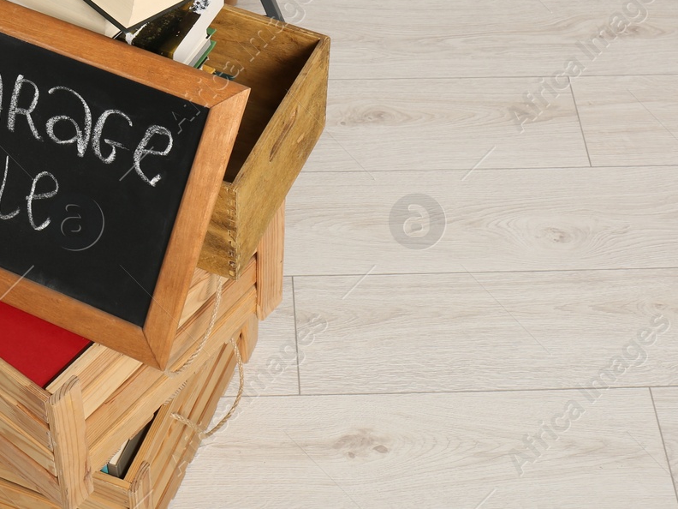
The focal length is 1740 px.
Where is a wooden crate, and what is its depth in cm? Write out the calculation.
Position in the image: (264, 127)
Endpoints: (234, 275), (284, 23)
Apparent size = √((284 − 234)² + (275 − 23)²) = 257 px
Physical size ≈ 28.6 cm
Depth = focal length × physical size / apparent size = 1740 × 28.6 / 257 = 193.6 cm
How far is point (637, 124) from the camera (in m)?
2.507
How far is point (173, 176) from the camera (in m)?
1.758
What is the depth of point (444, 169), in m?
2.435
